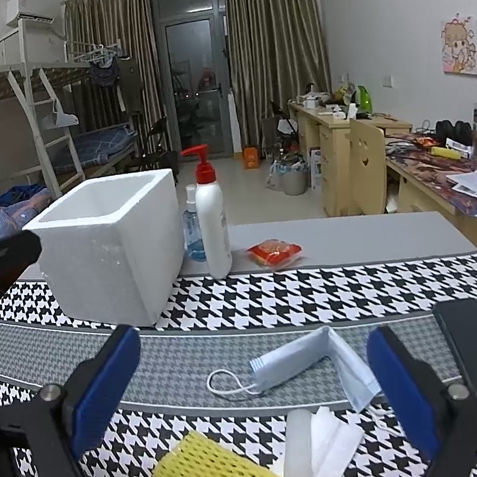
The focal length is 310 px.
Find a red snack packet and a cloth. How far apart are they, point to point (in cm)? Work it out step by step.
Red snack packet: at (276, 254), depth ≈ 47.1 cm
Cloth: at (336, 440), depth ≈ 22.5 cm
Offset across the image ≈ 16.6 cm
Depth offset = 47.1 - 22.5 = 24.6 cm
Straight-line distance = √(offset across the image² + depth offset²) = √(16.6² + 24.6²) = 29.7 cm
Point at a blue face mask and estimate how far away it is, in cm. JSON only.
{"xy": [273, 368], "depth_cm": 27.5}
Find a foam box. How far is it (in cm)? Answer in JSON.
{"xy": [113, 238], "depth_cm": 31.0}
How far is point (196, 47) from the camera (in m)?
3.279
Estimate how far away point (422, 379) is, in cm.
7.5
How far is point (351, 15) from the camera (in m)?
2.158
